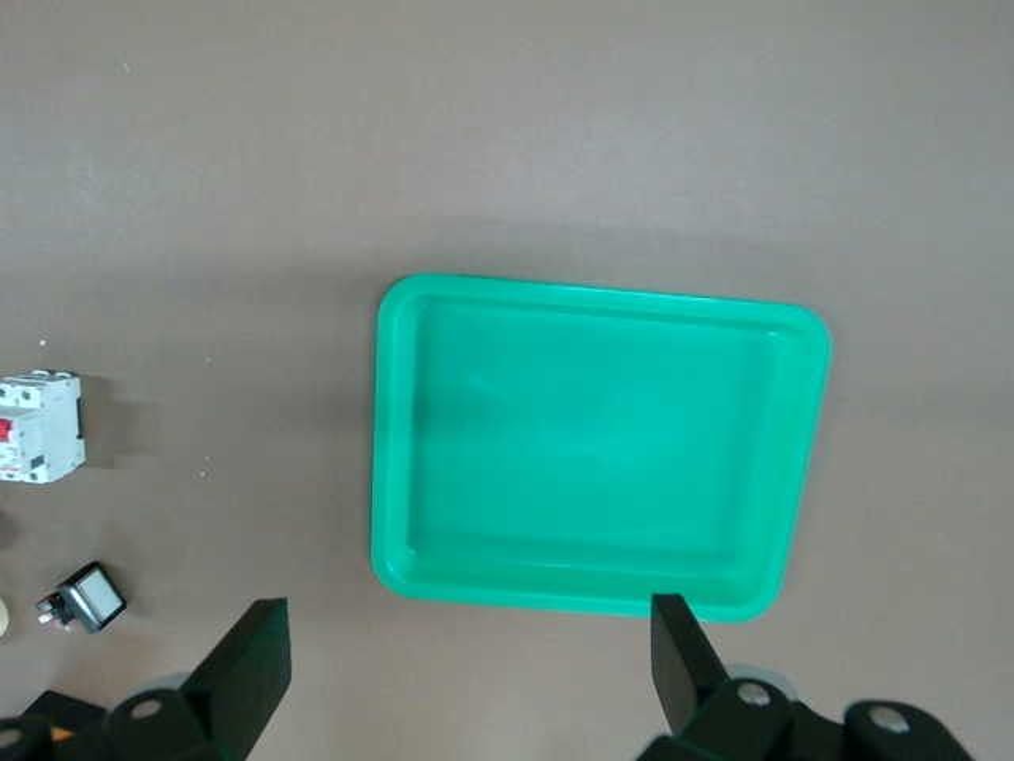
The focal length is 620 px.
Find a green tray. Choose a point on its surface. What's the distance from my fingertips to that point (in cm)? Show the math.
Where the fingertips would meet: pixel (470, 606), depth ~ 16.4 cm
Green tray: pixel (590, 451), depth ~ 49.5 cm
Ahead = object depth - fingertip depth = 49.5 - 16.4 = 33.1 cm
Right of the fingertips ~ 7.5 cm
Down from the fingertips ~ -0.5 cm
Total distance = sqrt(ahead**2 + right**2 + down**2) = sqrt(33.1**2 + 7.5**2 + (-0.5)**2) = 33.9 cm
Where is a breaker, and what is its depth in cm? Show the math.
Position in the image: (40, 420)
Edge pixels: (42, 371), (42, 482)
Apparent size = 482 - 371 = 111 px
True size ~ 8.5 cm
Distance = focal length * true size / apparent size = 620 * 8.5 / 111 = 47.5 cm
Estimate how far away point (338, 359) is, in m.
0.478
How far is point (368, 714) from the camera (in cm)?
56.1
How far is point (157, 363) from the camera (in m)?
0.481
